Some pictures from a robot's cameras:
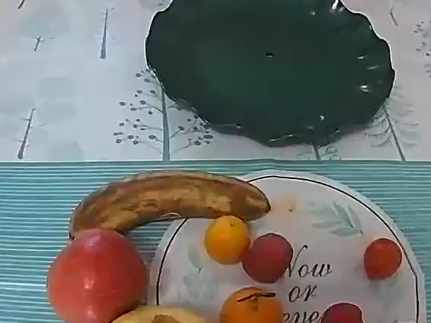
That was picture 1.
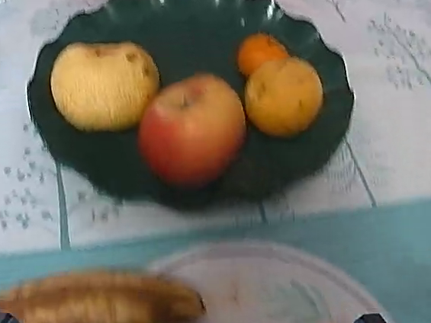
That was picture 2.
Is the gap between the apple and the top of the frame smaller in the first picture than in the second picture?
no
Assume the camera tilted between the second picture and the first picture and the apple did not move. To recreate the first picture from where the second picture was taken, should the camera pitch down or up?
up
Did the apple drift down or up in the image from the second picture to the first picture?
down
